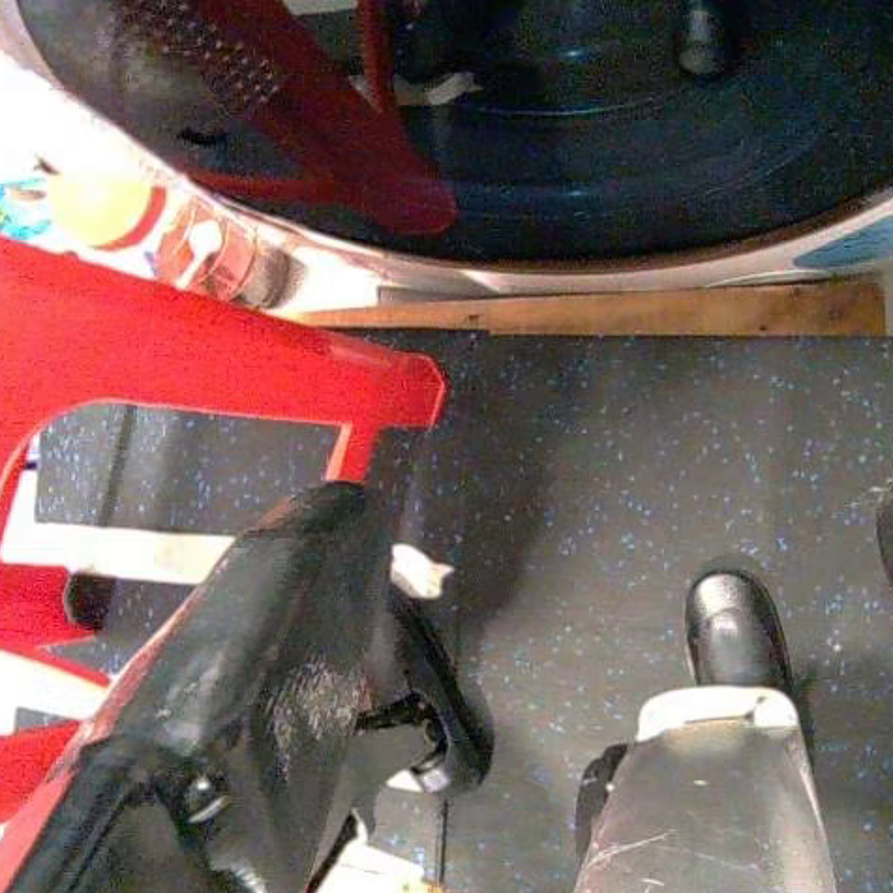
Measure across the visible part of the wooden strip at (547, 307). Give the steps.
Physical size ~ 49.4 cm
Edges: (355, 307), (882, 307)
Size in the image = 882 - 355 = 527 px
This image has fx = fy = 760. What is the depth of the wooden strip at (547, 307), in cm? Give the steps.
Depth = focal length * physical size / size in the image = 760 * 49.4 / 527 = 71.2 cm
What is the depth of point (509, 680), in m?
0.648
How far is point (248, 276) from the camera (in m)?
0.838
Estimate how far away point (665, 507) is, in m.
0.623
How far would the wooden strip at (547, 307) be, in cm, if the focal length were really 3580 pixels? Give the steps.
Depth = focal length * physical size / size in the image = 3580 * 49.4 / 527 = 335.6 cm
